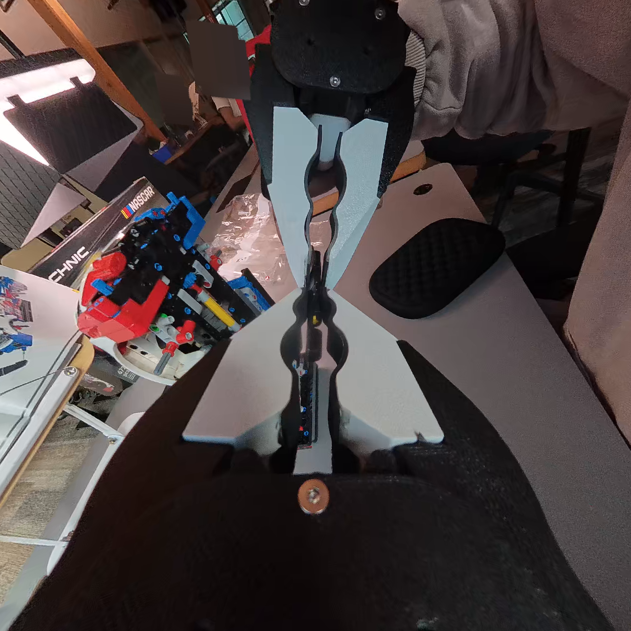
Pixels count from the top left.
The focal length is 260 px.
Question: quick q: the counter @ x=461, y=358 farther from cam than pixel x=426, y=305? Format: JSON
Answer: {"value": false}

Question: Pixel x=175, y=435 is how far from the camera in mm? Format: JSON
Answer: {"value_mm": 64}

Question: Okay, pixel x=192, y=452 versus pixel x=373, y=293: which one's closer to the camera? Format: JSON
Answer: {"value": "pixel x=192, y=452"}

